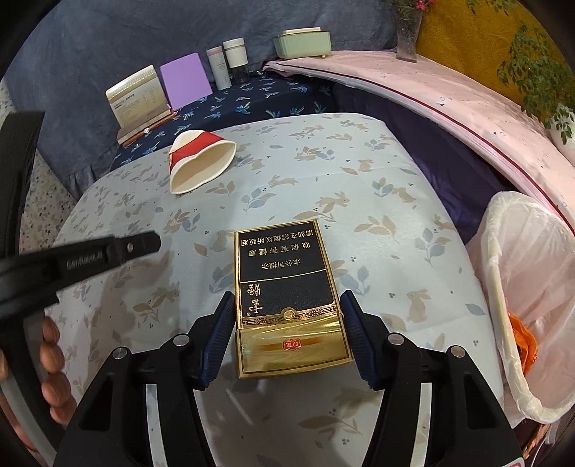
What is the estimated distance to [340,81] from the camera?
411 millimetres

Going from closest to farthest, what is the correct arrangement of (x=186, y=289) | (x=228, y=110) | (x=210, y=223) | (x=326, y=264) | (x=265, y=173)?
1. (x=326, y=264)
2. (x=186, y=289)
3. (x=210, y=223)
4. (x=265, y=173)
5. (x=228, y=110)

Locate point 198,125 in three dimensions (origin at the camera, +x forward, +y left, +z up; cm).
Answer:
(47.1, 22.8, 29.0)

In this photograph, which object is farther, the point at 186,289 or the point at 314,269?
the point at 186,289

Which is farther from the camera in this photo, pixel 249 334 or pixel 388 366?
pixel 249 334

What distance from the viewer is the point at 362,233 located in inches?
6.52

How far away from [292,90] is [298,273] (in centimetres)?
61.1

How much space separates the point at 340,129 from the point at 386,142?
69 mm

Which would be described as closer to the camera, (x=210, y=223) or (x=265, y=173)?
(x=210, y=223)

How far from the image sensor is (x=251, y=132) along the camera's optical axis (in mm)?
304

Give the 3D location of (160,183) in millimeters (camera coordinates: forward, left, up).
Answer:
(270, 182, 83)

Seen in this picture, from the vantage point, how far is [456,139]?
32.2 cm

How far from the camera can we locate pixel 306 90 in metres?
0.541

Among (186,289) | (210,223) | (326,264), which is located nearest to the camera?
(326,264)

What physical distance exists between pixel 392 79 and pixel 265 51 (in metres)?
0.626

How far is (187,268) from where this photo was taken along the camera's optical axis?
0.566 feet

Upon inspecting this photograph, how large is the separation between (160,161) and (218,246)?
9.88 inches

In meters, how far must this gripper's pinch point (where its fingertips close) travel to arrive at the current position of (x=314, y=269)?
0.026

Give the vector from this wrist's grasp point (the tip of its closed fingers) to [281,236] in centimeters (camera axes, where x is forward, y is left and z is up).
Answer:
(0.7, 0.6, 3.9)

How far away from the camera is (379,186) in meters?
0.195

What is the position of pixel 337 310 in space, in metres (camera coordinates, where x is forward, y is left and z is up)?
(0.105, -0.024, -0.034)

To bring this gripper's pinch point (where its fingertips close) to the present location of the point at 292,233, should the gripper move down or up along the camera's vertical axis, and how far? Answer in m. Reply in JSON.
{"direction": "up", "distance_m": 0.041}

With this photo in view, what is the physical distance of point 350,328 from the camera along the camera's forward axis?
9.4 cm

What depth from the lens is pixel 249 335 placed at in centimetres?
10.1

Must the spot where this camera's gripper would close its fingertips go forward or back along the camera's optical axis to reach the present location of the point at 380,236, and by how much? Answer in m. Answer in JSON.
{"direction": "forward", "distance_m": 0.032}

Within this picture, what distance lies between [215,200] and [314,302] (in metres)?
0.159

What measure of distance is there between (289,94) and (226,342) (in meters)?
0.639
